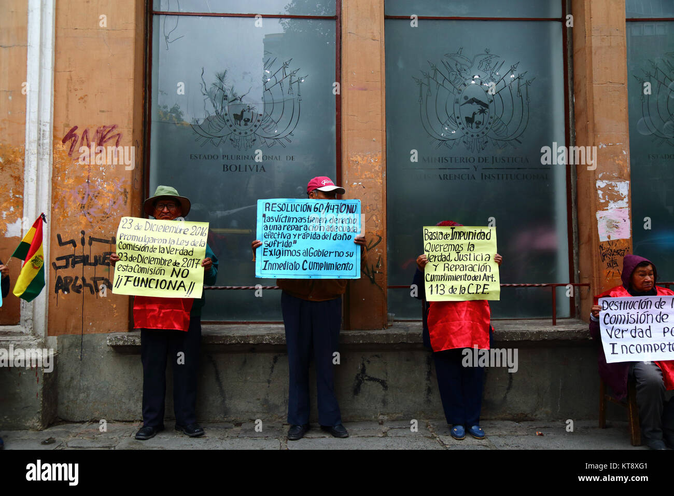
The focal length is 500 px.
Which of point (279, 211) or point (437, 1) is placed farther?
point (437, 1)

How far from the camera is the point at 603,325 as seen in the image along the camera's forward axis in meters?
4.30

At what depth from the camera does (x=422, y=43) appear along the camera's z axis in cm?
576

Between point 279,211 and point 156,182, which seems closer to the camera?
point 279,211

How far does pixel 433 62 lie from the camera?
5.76 metres

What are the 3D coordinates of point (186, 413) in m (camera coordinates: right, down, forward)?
(-1.36, 1.50, 4.50)

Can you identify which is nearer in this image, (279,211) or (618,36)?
(279,211)

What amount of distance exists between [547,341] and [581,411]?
2.66 feet

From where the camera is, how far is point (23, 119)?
486 cm

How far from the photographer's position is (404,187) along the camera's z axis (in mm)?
5648

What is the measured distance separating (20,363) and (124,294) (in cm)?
123

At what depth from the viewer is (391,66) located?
5.70 meters

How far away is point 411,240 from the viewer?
562 cm

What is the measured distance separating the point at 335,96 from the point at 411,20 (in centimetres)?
129

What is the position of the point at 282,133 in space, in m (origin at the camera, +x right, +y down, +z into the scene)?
(-0.62, -1.29, 5.58)

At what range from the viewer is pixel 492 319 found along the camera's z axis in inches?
221

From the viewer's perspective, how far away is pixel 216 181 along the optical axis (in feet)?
18.1

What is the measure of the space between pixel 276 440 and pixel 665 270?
185 inches

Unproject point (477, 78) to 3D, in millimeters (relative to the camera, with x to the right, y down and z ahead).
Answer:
(1645, -1978, 5797)

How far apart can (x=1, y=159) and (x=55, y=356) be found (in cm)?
199

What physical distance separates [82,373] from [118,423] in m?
0.61
